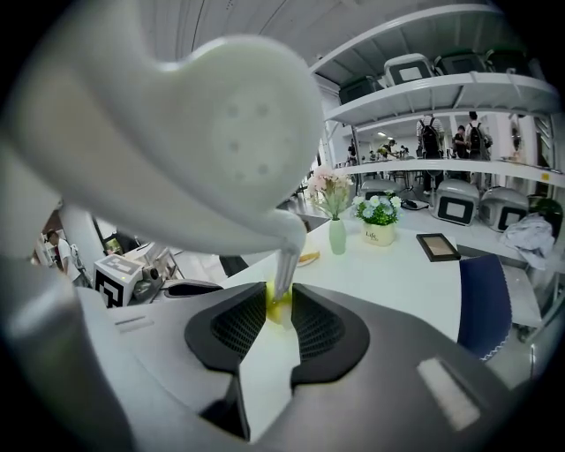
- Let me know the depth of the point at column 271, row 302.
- 10.2cm.
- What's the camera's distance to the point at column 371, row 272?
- 32.7cm.
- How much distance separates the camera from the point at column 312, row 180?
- 43.5cm.
